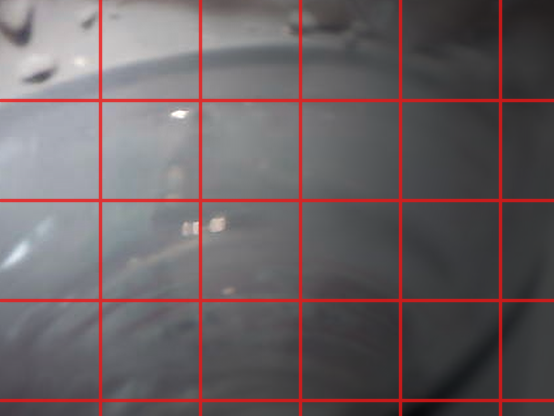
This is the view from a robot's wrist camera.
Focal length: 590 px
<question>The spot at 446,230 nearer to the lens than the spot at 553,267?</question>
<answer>no</answer>
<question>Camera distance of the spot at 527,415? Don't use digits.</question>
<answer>seven inches</answer>
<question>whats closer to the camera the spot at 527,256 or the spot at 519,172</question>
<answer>the spot at 527,256</answer>
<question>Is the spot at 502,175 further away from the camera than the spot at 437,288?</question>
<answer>yes</answer>
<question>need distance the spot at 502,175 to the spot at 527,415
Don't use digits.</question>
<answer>six inches</answer>
